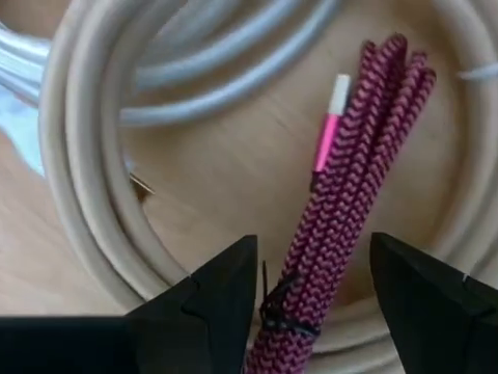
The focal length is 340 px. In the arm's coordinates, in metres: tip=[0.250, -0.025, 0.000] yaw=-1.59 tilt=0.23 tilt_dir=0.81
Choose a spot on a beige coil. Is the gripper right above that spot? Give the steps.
Beige coil: at (82, 197)
Where the gripper would land: (312, 246)
Offset right in the image ~ -0.064 m
Offset up in the image ~ 0.019 m
Image right, in the arm's axes = (cos(yaw), sin(yaw)) = (cos(-1.59), sin(-1.59)) = (-0.019, -1.000)
Image up, in the arm's axes = (-sin(yaw), cos(yaw)) = (1.000, -0.019)
Move = offset right * image right + offset up * image up = -0.064 * (-0.019, -1.000) + 0.019 * (1.000, -0.019) = (0.020, 0.064) m
New position = tip + move = (0.250, -0.025) + (0.020, 0.064) = (0.270, 0.039) m
Distance to move = sqrt(0.020**2 + 0.064**2) = 0.067 m
Lined up (within 0.02 m)? 0.067 >= 0.02, so no
